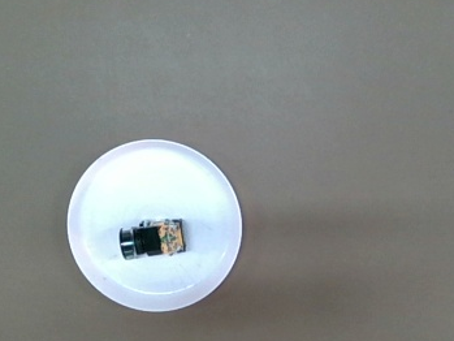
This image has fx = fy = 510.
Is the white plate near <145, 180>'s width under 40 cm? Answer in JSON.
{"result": true}
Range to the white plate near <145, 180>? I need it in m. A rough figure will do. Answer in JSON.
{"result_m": 0.54}
